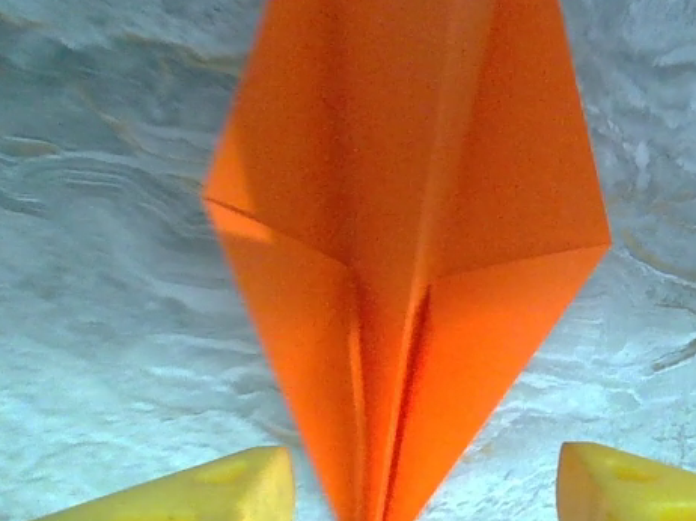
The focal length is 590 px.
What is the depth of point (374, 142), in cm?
16.3
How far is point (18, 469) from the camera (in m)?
0.171
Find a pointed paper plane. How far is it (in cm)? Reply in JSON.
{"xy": [404, 205], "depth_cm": 16.2}
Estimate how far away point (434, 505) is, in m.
0.195
